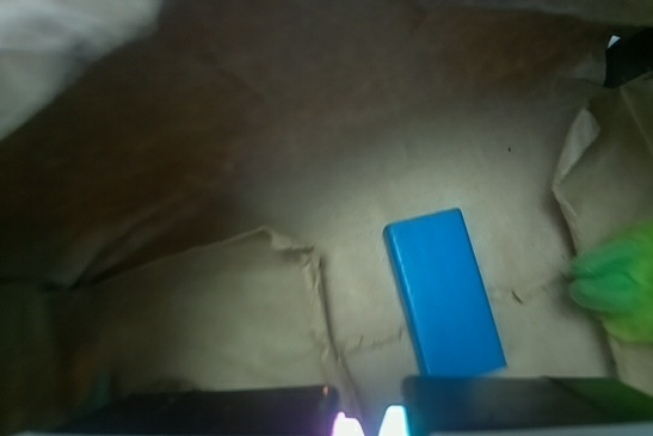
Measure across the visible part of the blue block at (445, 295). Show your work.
True size ≈ 3.0 cm
Endpoints: (403, 307), (483, 286)
Size in the image = √((483 − 403)² + (307 − 286)²) = 83 px
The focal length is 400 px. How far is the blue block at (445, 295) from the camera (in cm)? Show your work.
Depth = focal length × true size ÷ size in the image = 400 × 3.0 ÷ 83 = 14.5 cm
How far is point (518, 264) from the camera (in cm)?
15.6
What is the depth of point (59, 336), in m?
0.133
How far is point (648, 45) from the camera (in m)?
0.140
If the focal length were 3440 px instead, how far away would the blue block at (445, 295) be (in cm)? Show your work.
Depth = focal length × true size ÷ size in the image = 3440 × 3.0 ÷ 83 = 124.3 cm
